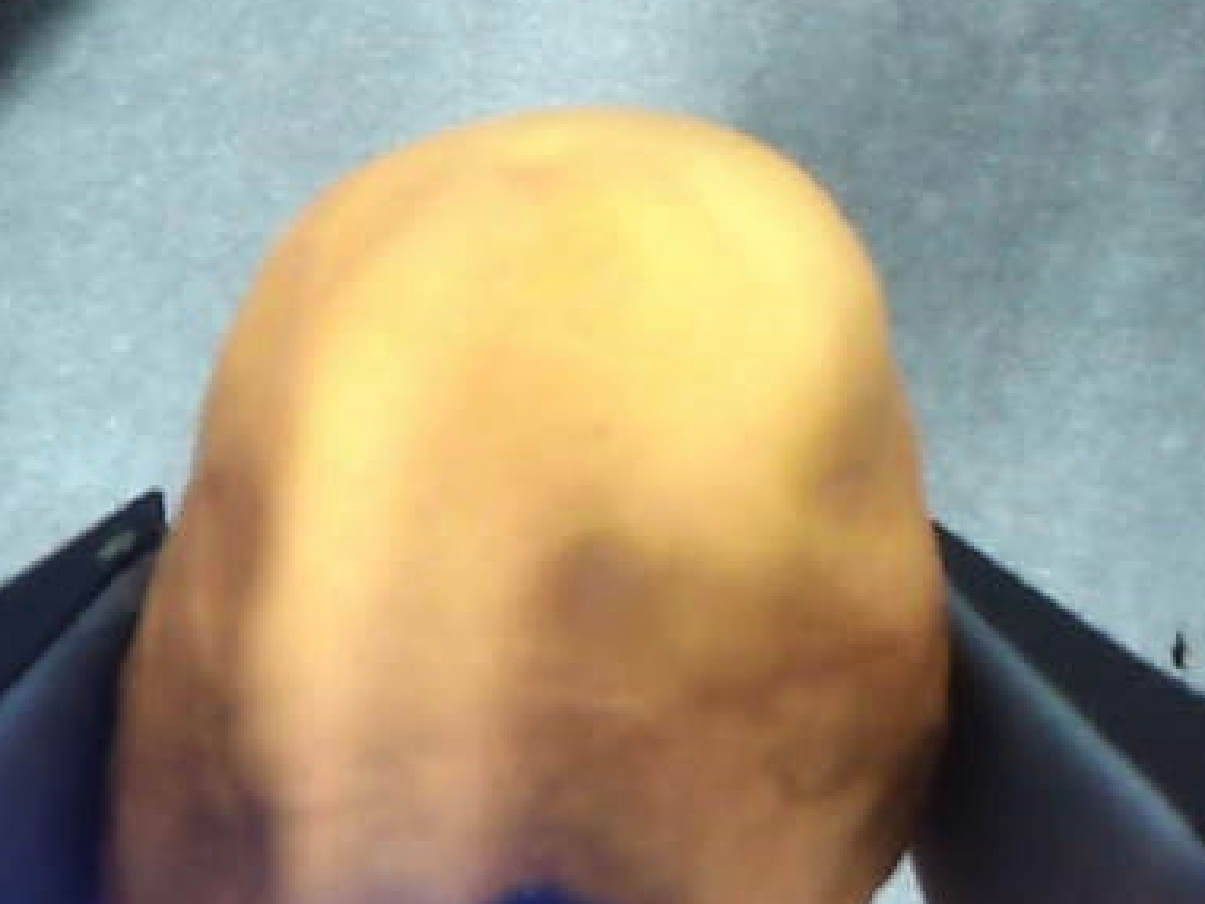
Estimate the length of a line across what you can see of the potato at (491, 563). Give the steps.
True size ≈ 5.6 cm
Endpoints: (156, 563), (940, 563)
Size in the image = 940 − 156 = 784 px
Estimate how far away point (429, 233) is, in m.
0.093
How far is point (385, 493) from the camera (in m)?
0.083
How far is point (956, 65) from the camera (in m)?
0.244
